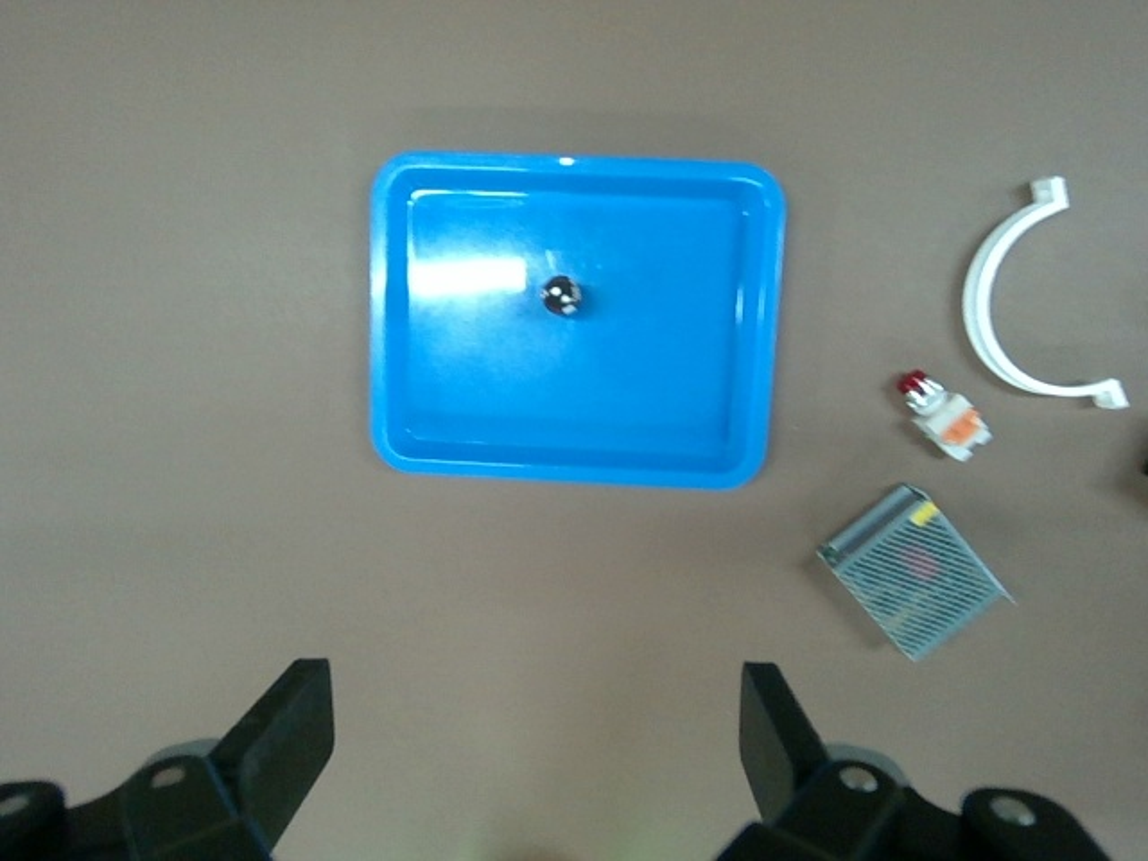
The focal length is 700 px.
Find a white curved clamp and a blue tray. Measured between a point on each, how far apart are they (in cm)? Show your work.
White curved clamp: at (1050, 192), depth ≈ 55.0 cm
Blue tray: at (643, 386), depth ≈ 60.3 cm
Offset in the image plane ≈ 35.5 cm
Depth offset = 60.3 - 55.0 = 5.3 cm
Total distance = √(offset in the image plane² + depth offset²) = √(35.5² + 5.3²) = 35.9 cm
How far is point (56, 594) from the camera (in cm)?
65.2
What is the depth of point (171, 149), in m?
0.588
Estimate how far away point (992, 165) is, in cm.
56.6
